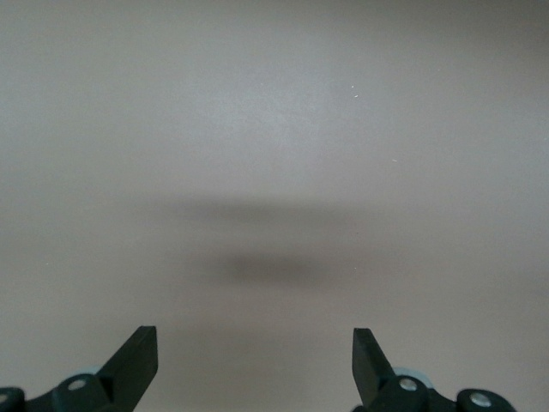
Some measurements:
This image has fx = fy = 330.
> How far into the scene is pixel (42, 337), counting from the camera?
approx. 48.8 centimeters
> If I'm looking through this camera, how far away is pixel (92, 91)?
approx. 43.4 centimeters
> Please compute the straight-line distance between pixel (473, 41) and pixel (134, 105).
approx. 45.1 centimeters
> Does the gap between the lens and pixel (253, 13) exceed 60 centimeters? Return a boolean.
false
